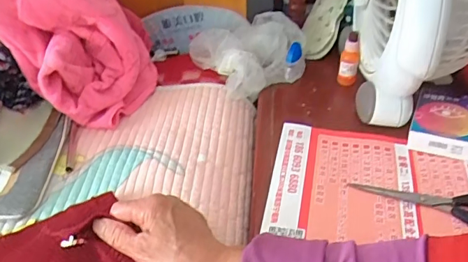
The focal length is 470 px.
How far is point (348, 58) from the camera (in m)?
0.617
